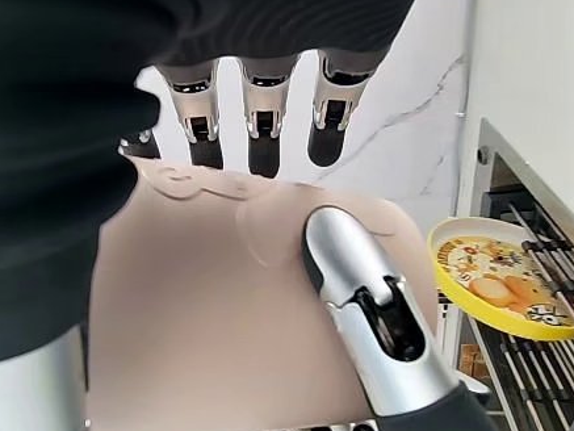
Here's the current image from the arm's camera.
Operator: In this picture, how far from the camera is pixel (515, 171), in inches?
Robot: Approximately 24.0 in.
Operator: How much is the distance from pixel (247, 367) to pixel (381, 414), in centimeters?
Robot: The distance is about 4.6 cm.
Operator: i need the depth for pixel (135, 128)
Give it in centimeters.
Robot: Somewhere near 6.5 cm.
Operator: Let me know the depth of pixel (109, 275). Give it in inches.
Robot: About 4.3 in.
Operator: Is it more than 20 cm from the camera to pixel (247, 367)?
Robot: no
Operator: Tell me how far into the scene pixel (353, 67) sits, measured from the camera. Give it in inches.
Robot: 4.5 in or so.
